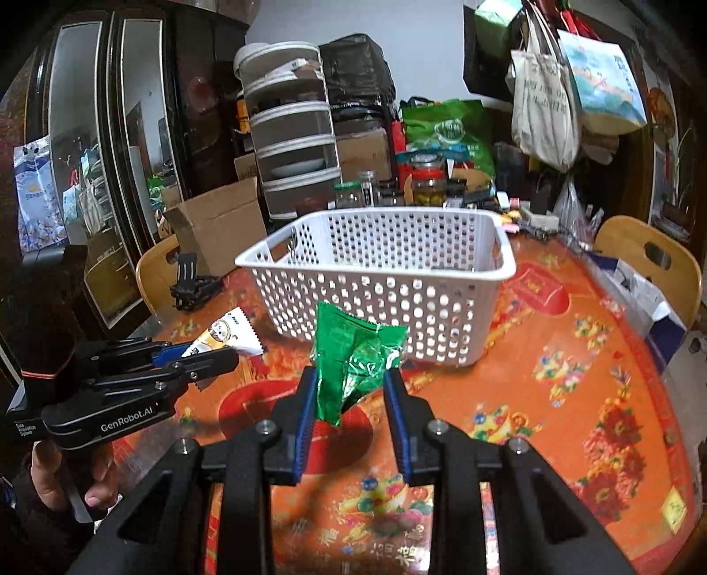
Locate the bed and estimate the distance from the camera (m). no bed in this image
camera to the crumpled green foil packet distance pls ~0.138m
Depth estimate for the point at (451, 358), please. ~0.269m
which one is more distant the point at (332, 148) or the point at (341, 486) the point at (332, 148)
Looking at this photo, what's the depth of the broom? broom not found
